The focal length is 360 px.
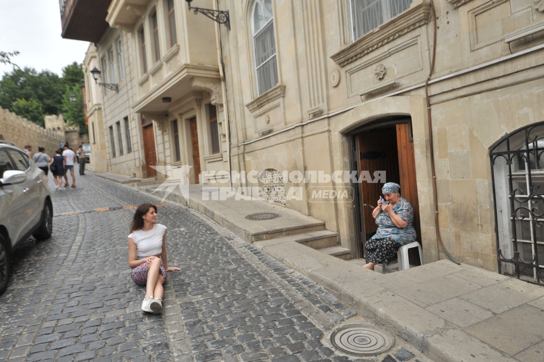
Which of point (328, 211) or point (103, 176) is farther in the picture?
point (103, 176)

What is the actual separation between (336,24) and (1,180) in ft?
19.4

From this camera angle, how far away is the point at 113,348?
3.05 m

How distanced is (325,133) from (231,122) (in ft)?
15.3

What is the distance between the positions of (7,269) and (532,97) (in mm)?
6343

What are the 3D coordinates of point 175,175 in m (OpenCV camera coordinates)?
(-4.13, -0.23, 15.32)

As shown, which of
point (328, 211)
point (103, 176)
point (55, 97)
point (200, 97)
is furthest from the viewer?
point (55, 97)

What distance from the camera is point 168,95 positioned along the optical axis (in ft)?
43.9

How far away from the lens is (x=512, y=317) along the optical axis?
3200 mm

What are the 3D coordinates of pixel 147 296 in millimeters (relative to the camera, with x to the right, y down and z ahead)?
(-1306, 1208, 3722)

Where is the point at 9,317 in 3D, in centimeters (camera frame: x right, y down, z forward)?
(-273, 142, 367)

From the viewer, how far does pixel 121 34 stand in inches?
724

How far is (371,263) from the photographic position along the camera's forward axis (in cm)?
532

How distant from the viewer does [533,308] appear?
133 inches

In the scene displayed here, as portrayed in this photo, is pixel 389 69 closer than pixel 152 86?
Yes

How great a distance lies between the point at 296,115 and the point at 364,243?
3.15 meters

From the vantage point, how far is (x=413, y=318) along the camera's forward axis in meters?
3.23

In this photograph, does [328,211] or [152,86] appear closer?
[328,211]

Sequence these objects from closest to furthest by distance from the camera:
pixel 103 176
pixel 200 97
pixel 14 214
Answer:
pixel 14 214
pixel 200 97
pixel 103 176

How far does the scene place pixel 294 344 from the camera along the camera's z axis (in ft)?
10.1

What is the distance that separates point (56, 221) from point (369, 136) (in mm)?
7418

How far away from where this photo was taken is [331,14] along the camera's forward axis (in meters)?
6.87

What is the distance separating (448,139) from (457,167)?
377 millimetres
